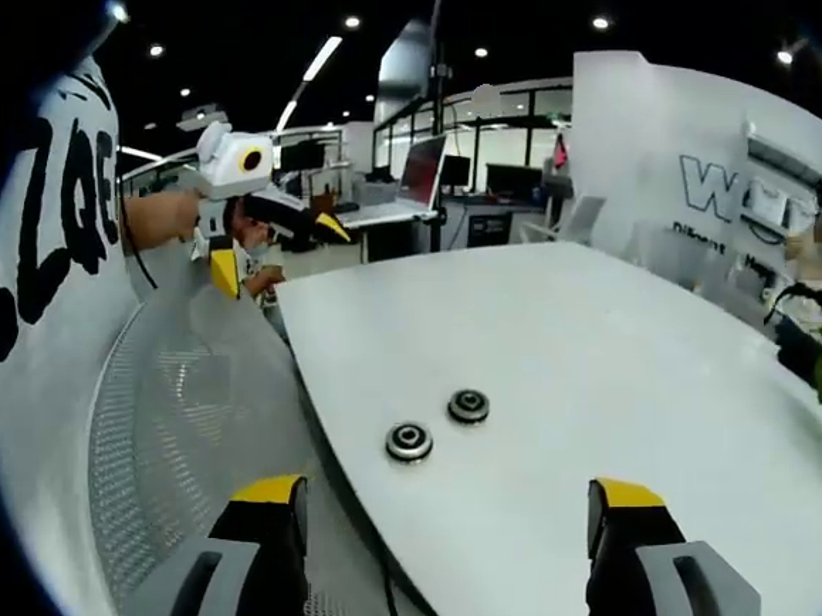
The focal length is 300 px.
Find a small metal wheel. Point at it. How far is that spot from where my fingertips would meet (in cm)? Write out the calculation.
Where the fingertips would meet: at (457, 470), depth ≈ 12.5 cm
Small metal wheel: at (409, 442), depth ≈ 25.8 cm
Forward = object depth - fingertip depth = 25.8 - 12.5 = 13.3 cm
Right of the fingertips ≈ -3.9 cm
Down from the fingertips ≈ 3.7 cm
Distance = sqrt(forward^2 + right^2 + down^2) = sqrt(13.3^2 + (-3.9)^2 + 3.7^2) = 14.3 cm
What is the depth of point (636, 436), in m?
0.295
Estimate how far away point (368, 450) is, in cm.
26.7
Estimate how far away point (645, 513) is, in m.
0.066
